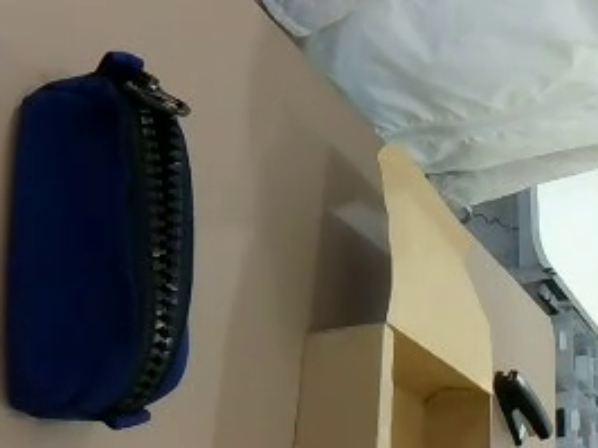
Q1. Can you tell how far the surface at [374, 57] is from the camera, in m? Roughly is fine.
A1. That's 0.86 metres.

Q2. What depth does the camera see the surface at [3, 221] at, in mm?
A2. I'd estimate 481 millimetres.

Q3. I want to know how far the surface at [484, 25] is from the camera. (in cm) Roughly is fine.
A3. 79 centimetres from the camera.

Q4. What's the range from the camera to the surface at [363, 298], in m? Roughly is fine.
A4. It's 0.82 metres away.

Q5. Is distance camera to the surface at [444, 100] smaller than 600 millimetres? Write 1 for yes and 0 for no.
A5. 0

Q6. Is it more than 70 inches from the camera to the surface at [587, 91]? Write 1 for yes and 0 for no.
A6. 0

